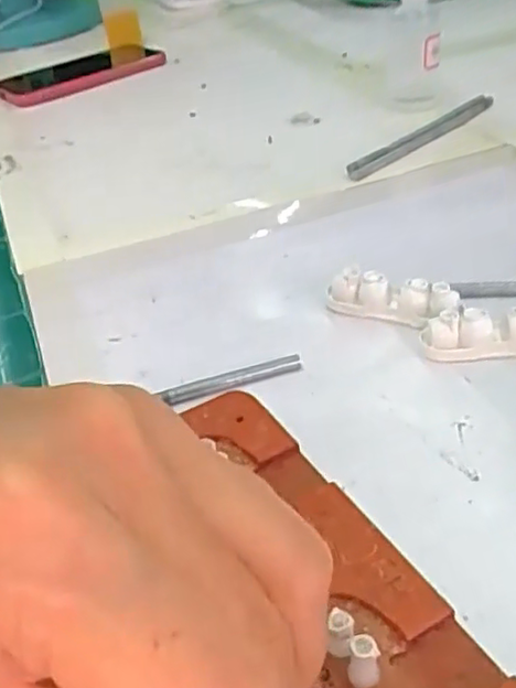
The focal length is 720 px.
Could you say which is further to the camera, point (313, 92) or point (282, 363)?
point (313, 92)

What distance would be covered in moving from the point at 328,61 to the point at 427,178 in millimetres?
267

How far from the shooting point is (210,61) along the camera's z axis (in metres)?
0.713

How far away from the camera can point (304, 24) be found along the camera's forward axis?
82.6 centimetres

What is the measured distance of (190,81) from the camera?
0.665 m

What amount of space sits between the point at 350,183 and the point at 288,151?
77 millimetres

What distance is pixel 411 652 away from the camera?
0.184 m

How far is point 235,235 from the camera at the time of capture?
0.409 m

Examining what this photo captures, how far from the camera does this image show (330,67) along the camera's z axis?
0.646m

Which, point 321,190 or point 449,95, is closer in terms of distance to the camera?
point 321,190

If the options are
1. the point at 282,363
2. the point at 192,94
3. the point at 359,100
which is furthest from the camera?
the point at 192,94

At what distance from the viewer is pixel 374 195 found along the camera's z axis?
433mm

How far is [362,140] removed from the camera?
0.497 meters

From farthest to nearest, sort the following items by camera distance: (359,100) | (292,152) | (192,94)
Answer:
(192,94) > (359,100) > (292,152)

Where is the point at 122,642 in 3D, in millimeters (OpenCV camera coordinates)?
(-17, 38, 93)

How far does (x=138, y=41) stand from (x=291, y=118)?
318 millimetres

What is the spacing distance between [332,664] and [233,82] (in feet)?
1.845

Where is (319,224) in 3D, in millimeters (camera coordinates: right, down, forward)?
(35, -68, 407)

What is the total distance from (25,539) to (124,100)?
0.616 metres

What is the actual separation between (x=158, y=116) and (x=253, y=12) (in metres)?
0.338

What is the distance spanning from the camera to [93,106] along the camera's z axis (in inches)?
25.63

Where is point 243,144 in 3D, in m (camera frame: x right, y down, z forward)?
(-0.011, -0.143, 0.512)
